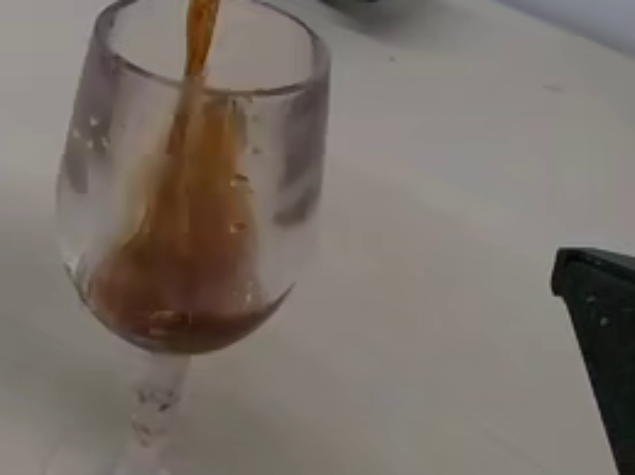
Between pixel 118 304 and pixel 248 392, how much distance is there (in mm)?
116

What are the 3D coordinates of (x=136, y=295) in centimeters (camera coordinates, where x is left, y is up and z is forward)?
(4.9, -1.6, 26.1)

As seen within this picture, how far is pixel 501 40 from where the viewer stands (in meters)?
0.69

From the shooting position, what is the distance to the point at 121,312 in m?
0.27

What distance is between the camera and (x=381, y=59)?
2.075 feet

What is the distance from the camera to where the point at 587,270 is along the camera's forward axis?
106 millimetres

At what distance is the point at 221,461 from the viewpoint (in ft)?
1.12

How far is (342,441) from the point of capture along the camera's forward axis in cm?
36.3

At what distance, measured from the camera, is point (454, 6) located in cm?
72.5

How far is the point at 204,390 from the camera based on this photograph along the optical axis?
365 mm

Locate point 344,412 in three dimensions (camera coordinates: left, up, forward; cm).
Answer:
(-0.9, -6.6, 37.5)

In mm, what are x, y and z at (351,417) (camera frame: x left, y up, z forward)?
(-12, -67, 375)

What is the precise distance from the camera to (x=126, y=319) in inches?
10.53
